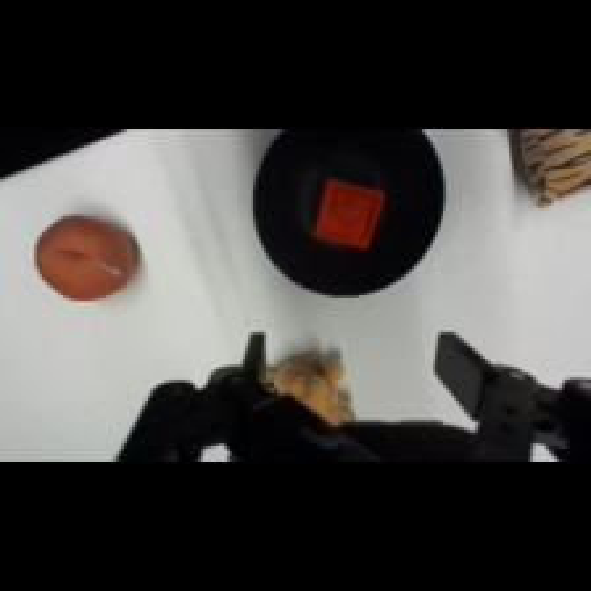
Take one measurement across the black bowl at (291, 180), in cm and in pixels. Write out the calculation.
Real span ≈ 17.6 cm
Edge pixels: (257, 213), (441, 213)
Span in the image = 441 - 257 = 184 px
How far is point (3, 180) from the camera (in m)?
0.37
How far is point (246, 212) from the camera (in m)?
0.36
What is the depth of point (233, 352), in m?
0.41
